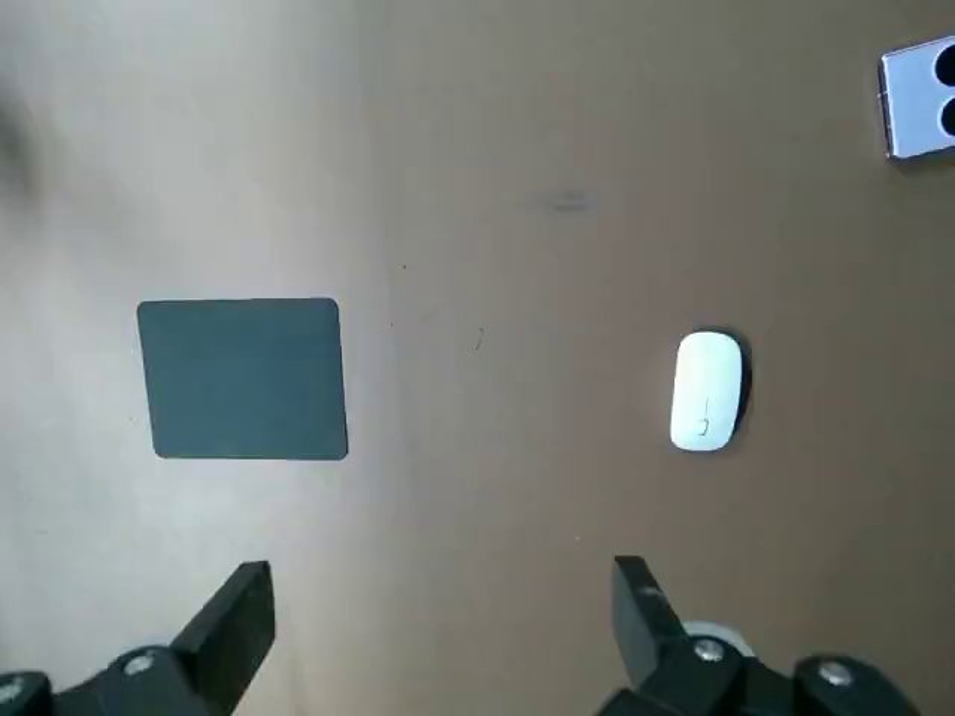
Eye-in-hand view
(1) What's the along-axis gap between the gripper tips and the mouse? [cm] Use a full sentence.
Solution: The approach-axis offset between the TCP and the mouse is 36.4 centimetres.
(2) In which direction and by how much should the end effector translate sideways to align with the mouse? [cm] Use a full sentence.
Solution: Seen from the wrist camera, the mouse is offset from the fingertips by 21.0 centimetres to the right.
